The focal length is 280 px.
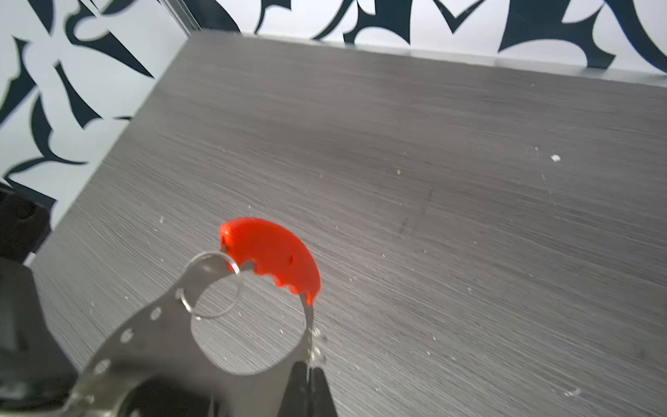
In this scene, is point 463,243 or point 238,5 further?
point 238,5

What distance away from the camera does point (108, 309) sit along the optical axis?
0.387 metres

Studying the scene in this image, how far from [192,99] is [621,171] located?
634 millimetres

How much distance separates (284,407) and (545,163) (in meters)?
0.355

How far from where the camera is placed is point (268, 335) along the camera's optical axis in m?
0.315

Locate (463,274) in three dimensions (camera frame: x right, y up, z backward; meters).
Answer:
(0.132, -0.065, -0.290)

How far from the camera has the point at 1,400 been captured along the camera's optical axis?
5.7 centimetres

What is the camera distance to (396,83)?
41.6cm

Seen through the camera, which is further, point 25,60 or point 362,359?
point 25,60

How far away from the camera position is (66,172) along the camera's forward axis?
0.548 metres

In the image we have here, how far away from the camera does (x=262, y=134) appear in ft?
1.464

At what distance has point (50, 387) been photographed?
0.065m

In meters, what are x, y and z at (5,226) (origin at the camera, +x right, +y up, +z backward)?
(-0.138, -0.007, -0.106)

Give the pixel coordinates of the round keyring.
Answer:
(211, 316)

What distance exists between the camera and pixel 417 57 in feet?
1.395

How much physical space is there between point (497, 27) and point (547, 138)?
0.159 meters

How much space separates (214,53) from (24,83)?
33.4cm

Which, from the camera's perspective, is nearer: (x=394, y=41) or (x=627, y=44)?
(x=627, y=44)
